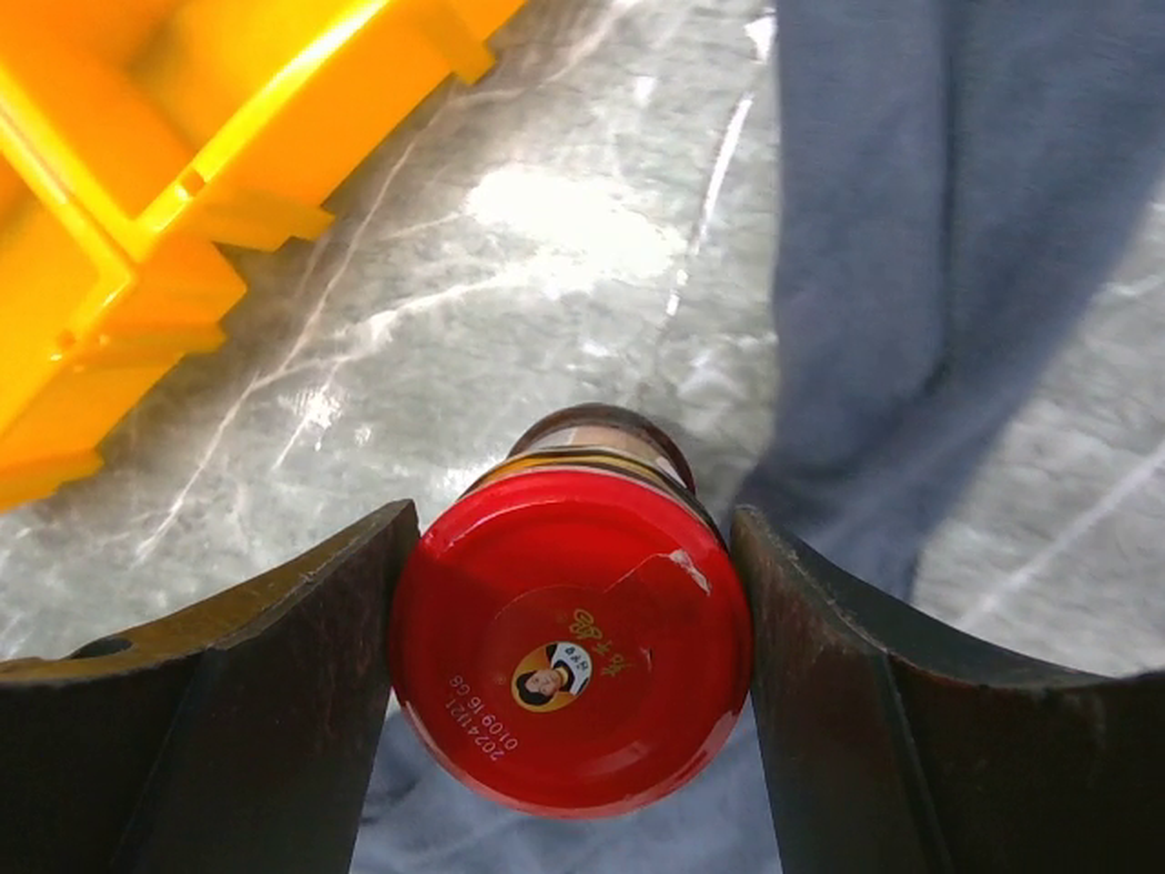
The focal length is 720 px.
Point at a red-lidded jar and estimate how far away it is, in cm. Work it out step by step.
Position in the image: (572, 627)
Opposite edges: (458, 501), (709, 758)
Apparent size = √((709 - 458)² + (758 - 501)²) = 359 px
Actual size ≈ 6.4 cm
Distance = focal length · actual size / apparent size = 720 · 6.4 / 359 = 12.8 cm
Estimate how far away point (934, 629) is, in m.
0.084
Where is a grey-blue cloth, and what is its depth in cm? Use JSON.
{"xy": [972, 144], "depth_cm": 24.3}
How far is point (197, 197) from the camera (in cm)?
21.9
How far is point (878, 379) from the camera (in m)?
0.251
